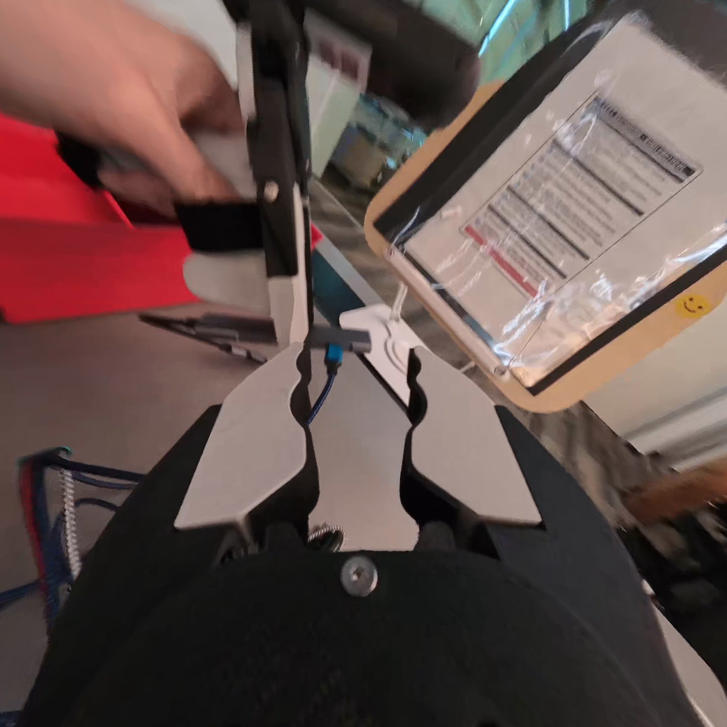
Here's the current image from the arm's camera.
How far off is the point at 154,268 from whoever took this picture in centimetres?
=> about 26.1 cm
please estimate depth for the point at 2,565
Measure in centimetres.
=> about 16.0 cm
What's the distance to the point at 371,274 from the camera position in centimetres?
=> about 244.8 cm
